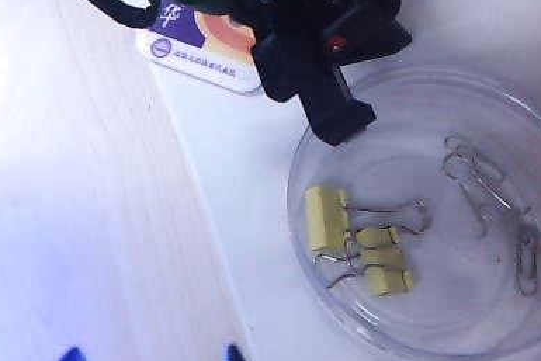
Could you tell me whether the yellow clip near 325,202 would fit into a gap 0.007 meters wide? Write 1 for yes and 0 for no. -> 0
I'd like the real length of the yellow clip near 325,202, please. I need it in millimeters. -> It measures roughly 26 millimeters.
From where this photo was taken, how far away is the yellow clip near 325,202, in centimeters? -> Close to 26.5 centimeters.
